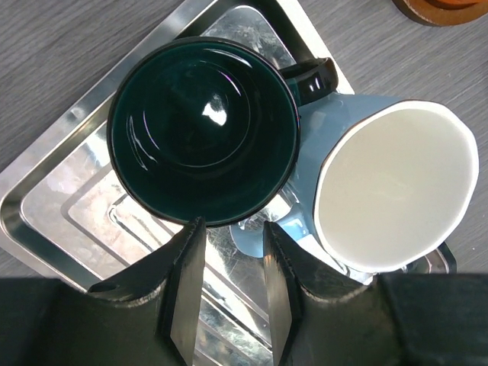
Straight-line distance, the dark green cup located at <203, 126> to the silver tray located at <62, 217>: 13 cm.
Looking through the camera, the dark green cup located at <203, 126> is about 21 cm away.
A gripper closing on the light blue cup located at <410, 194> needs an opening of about 8 cm.
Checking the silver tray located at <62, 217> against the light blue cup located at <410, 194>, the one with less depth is the light blue cup.
